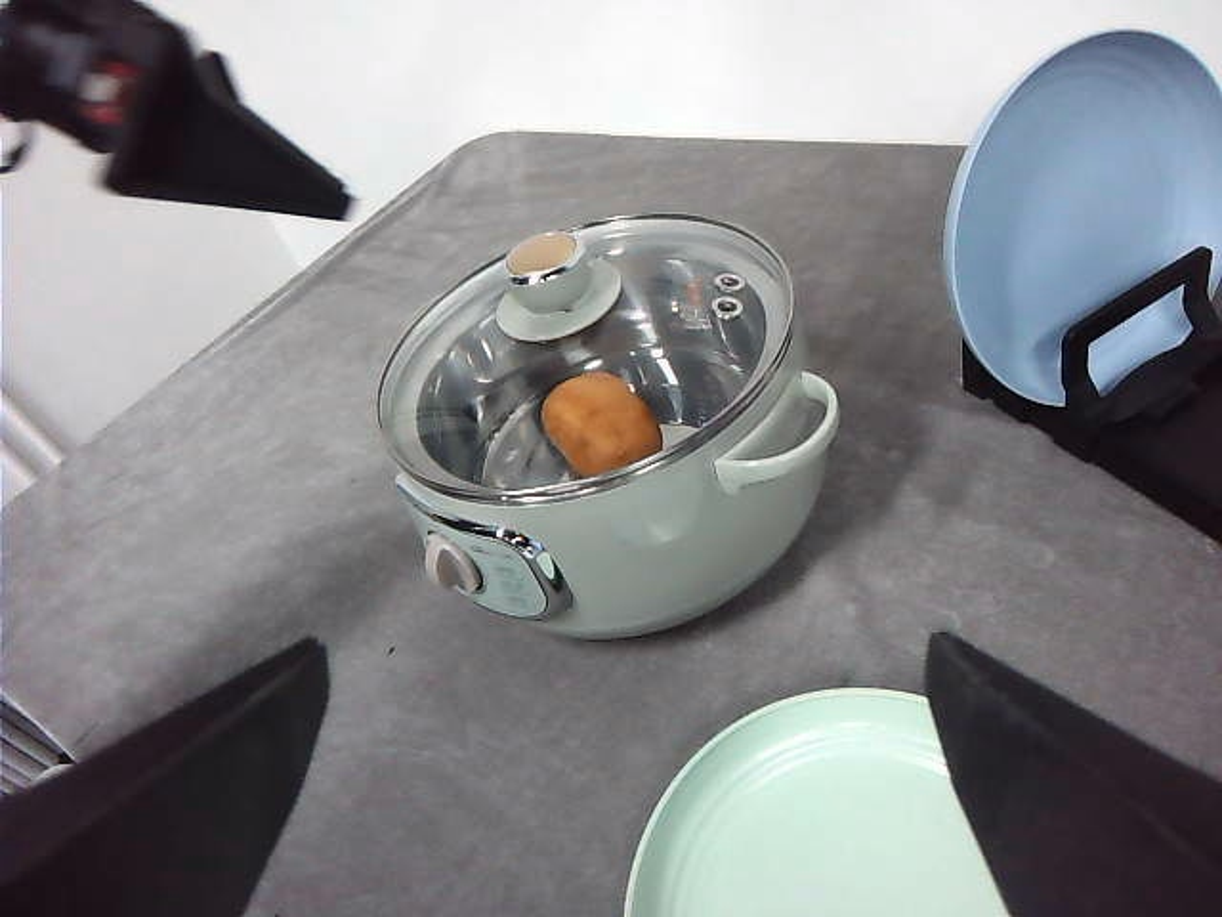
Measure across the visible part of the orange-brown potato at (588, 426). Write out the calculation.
True span ≈ 5.9 cm
Endpoints: (554, 444), (641, 401)
Span in pixels = √((641 − 554)² + (444 − 401)²) = 97 px
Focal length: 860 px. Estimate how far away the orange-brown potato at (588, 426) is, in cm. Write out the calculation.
Depth = focal length × true span ÷ span in pixels = 860 × 5.9 ÷ 97 = 52.3 cm
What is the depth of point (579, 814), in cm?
43.1
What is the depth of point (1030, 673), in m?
0.420
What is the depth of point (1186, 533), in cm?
44.9
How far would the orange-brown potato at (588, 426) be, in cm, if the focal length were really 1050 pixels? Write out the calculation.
Depth = focal length × true span ÷ span in pixels = 1050 × 5.9 ÷ 97 = 63.9 cm
